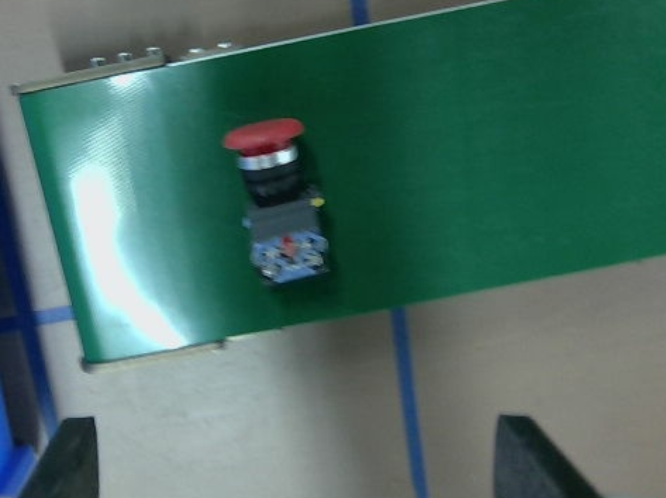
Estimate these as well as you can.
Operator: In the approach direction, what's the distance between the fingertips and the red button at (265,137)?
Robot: It's 0.168 m.
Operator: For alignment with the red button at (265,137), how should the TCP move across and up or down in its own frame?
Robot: It's 0.006 m to the left and 0.069 m up in the gripper's frame.
